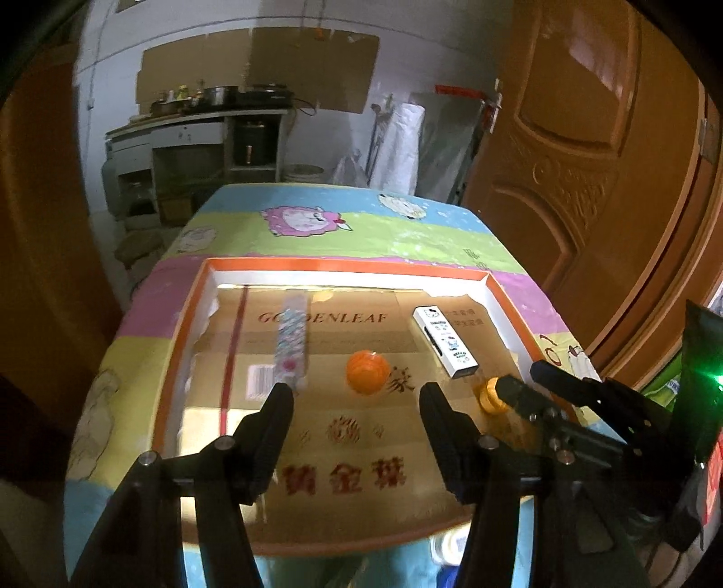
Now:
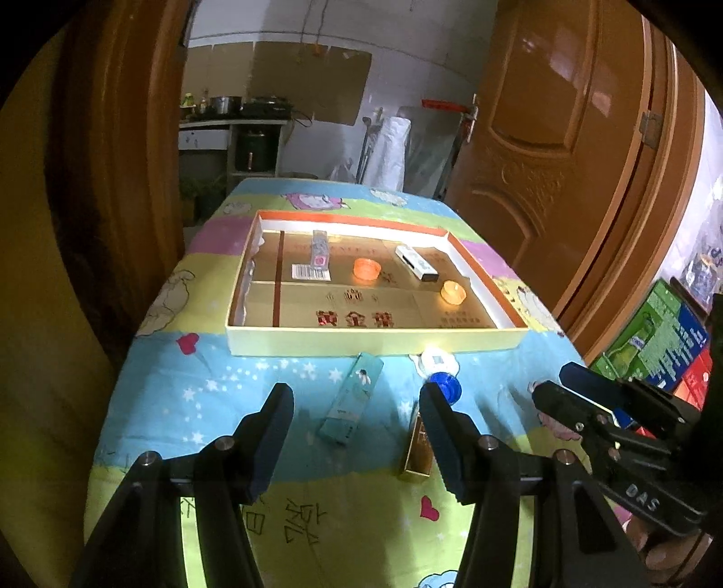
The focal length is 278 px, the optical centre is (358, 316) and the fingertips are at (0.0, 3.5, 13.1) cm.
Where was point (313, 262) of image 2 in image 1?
[280, 367]
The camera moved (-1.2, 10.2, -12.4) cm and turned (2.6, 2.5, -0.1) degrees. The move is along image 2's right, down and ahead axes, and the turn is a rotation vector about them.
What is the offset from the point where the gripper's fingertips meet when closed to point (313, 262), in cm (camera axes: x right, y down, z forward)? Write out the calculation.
Match in image 1: (280, 367)
Lens distortion: small
Corrected for the turn = (280, 367) rotated by (-2.6, -2.5, 0.1) degrees = (266, 381)
Shift in y = 381 - 262 = 119 px
Pixels from centre = 381 - 316 = 65 px
Depth = (focal length · move down - pixels from centre · move ahead) / shift = (278 · 10.2 - 65 · (-12.4)) / 119 = (2835.6 - (-806)) / 119 = 3641.6 / 119 = 30.6 cm
Right of the camera = (x - centre x) · depth / focal length = (313 - 358) · 30.6 / 278 = -5.0 cm
Down from the camera = (y - centre y) · depth / focal length = (262 - 316) · 30.6 / 278 = -5.9 cm
Offset = (right, down, depth) - fingertips = (-5.0, -5.9, 30.6) - (0.0, 3.5, 13.1) = (-5.0, -9.4, 17.5) cm
Between the fingers? no
